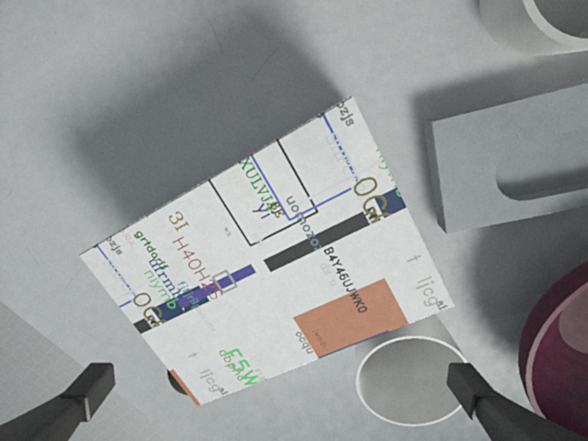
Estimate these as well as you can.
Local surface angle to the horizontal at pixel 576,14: 0 deg
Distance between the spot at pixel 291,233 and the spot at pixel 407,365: 0.144 meters
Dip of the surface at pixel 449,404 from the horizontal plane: 89 deg
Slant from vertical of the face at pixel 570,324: 90 deg
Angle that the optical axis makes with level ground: 71 deg
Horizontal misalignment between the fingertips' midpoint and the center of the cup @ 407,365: 0.095 meters
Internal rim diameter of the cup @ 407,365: 0.061 meters
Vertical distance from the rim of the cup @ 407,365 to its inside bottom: 0.066 meters
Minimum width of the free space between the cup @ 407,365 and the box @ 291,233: 0.003 meters
